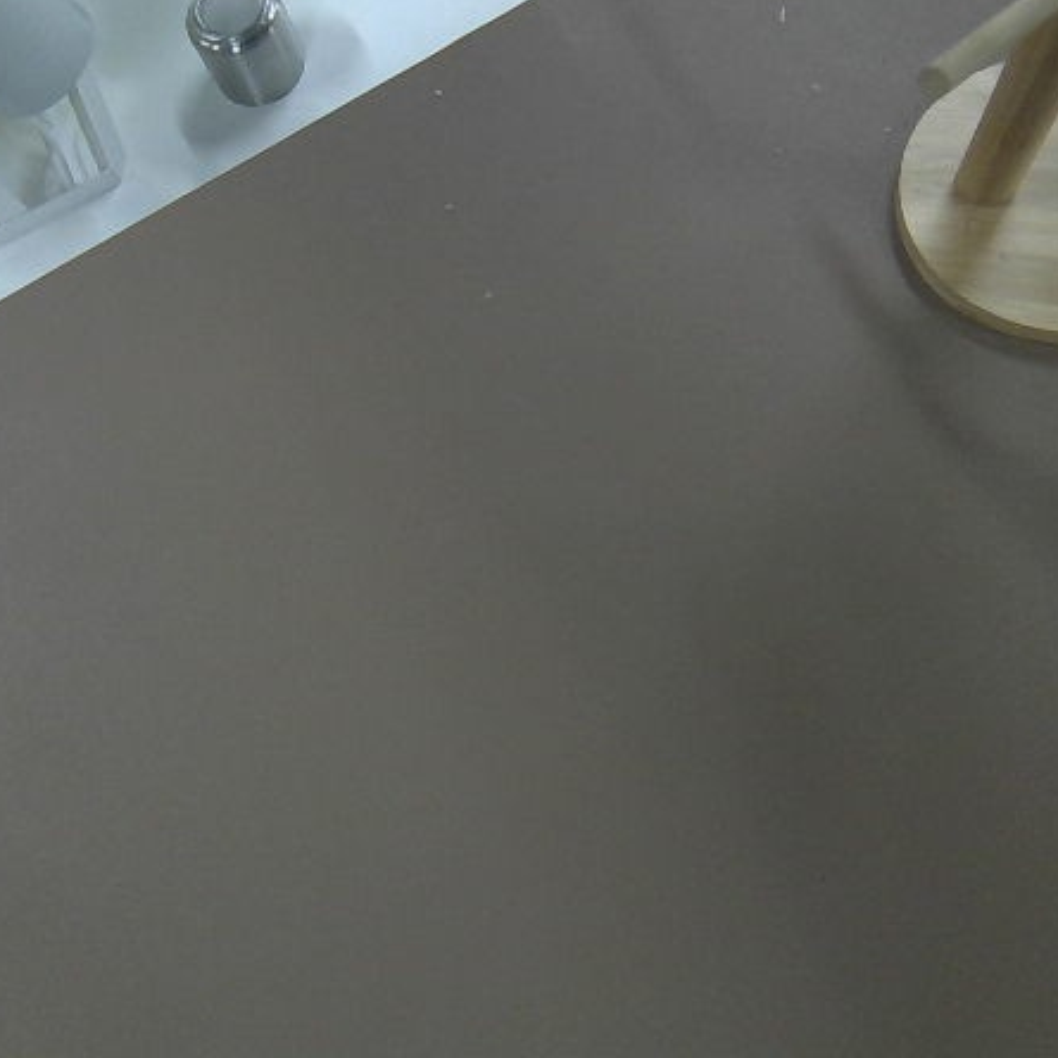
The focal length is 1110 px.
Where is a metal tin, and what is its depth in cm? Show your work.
Location: (238, 24)
Edges: (203, 60), (286, 19)
Size in the image = sqrt((286 - 203)^2 + (60 - 19)^2) = 93 px
Real size ≈ 5.3 cm
Distance = focal length * real size / size in the image = 1110 * 5.3 / 93 = 63.3 cm
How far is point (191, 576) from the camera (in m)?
0.477
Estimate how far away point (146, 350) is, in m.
0.513
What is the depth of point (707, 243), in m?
0.481
